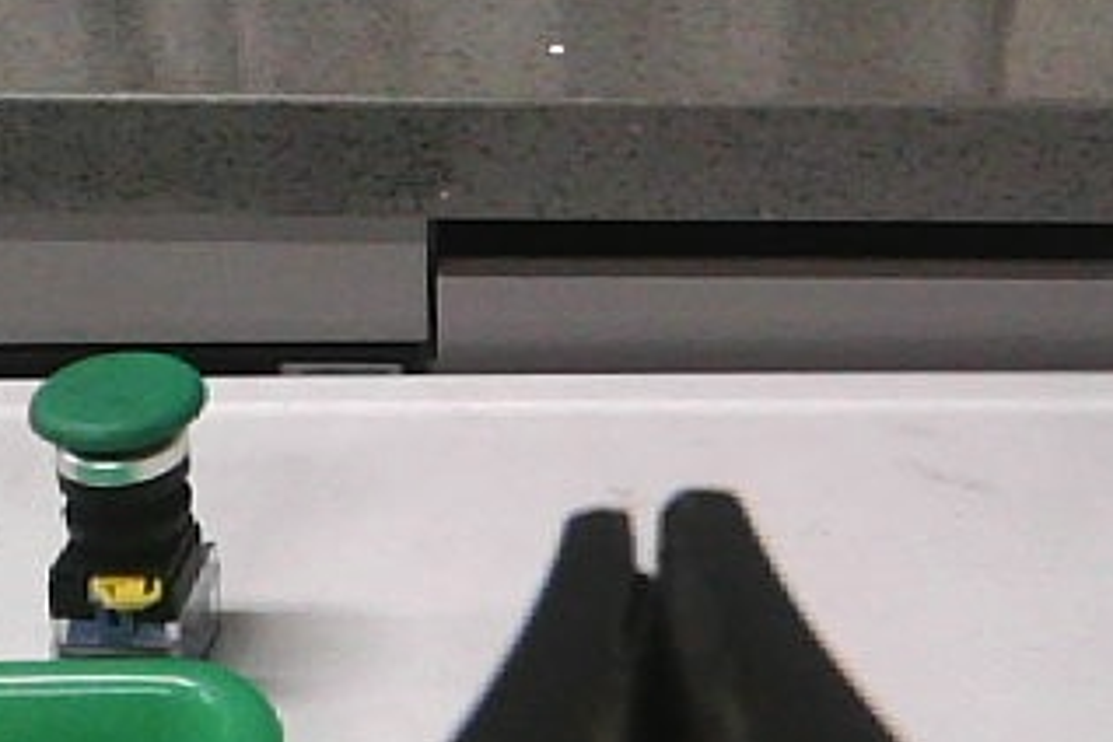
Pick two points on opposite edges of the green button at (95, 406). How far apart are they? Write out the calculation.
True span ≈ 3.7 cm
Opposite edges: (33, 406), (201, 406)
Span in pixels = 201 − 33 = 168 px
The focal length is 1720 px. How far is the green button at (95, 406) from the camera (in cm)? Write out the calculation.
Depth = focal length × true span ÷ span in pixels = 1720 × 3.7 ÷ 168 = 37.9 cm
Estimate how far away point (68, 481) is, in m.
0.390
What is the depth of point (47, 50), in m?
0.558
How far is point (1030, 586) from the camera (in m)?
0.465
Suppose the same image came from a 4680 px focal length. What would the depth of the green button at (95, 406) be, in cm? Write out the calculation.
Depth = focal length × true span ÷ span in pixels = 4680 × 3.7 ÷ 168 = 103.1 cm
